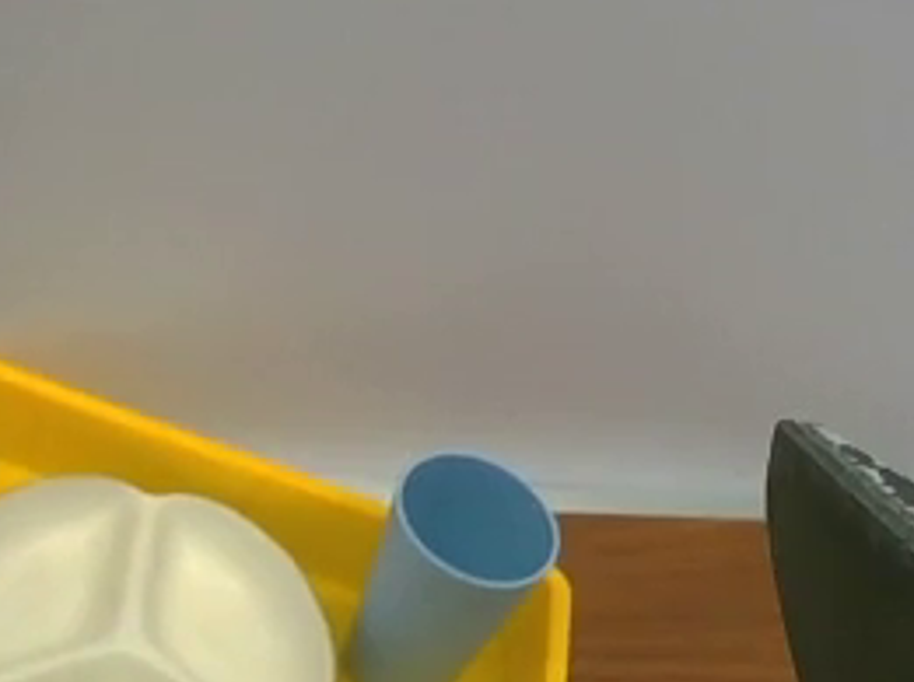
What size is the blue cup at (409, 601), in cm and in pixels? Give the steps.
Physical size ≈ 13.4 cm
Edges: (352, 669), (516, 478)
Size in the image = √((516 - 352)² + (669 - 478)²) = 252 px
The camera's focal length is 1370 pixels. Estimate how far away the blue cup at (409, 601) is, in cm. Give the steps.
Distance from the camera = focal length · physical size / size in the image = 1370 · 13.4 / 252 = 72.8 cm
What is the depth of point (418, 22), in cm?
69.3
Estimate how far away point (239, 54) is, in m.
0.676
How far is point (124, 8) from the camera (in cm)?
64.5
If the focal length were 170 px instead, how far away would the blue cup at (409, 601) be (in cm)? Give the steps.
Distance from the camera = focal length · physical size / size in the image = 170 · 13.4 / 252 = 9.0 cm
